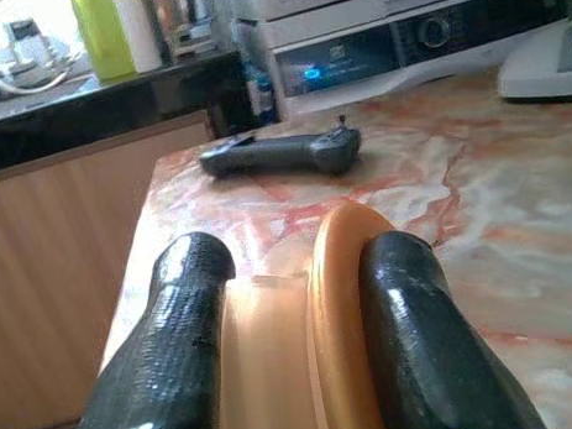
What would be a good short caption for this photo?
Black gripper fingers above a marbled surface
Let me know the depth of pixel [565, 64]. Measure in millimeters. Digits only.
609
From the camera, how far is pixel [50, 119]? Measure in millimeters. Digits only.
969
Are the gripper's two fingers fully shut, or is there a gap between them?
They're partly open, with orange and peach-coloured items between them.
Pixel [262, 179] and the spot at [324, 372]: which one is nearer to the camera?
spot at [324, 372]
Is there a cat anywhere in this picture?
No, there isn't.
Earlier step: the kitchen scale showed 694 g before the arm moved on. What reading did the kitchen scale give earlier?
694 g
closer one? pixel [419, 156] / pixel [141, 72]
pixel [419, 156]
